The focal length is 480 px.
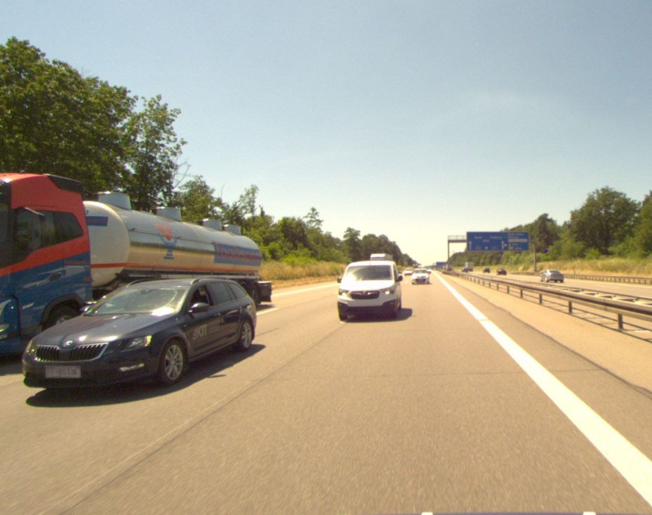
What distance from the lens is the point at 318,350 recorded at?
1014cm

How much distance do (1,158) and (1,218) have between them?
2849 cm

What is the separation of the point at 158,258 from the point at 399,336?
742 cm

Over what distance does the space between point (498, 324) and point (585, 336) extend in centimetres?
299

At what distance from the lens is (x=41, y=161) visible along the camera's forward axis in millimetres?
35728

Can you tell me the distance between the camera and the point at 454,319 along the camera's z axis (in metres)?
14.0

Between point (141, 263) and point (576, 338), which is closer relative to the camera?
point (576, 338)

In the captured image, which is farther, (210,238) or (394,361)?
(210,238)

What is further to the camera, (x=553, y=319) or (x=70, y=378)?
(x=553, y=319)

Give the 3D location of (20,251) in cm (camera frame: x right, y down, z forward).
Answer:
(-539, -7, 1031)

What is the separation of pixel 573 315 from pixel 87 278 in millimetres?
12834

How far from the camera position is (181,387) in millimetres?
7315

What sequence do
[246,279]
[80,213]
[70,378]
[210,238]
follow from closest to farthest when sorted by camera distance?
[70,378] < [80,213] < [210,238] < [246,279]

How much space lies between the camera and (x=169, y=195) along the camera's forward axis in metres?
55.5

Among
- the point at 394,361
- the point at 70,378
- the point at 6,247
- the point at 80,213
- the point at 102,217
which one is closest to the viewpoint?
the point at 70,378

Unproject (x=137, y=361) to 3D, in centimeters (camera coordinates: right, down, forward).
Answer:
(-228, 135, 675)

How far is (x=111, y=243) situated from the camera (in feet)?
44.4

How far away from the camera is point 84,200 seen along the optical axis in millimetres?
11989

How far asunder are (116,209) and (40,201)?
371 cm

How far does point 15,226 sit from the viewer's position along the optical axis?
33.6 ft

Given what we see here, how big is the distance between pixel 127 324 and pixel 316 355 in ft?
10.8

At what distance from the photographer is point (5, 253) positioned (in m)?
10.1

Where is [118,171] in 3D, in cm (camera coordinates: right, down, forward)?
(-1471, -630, 4045)
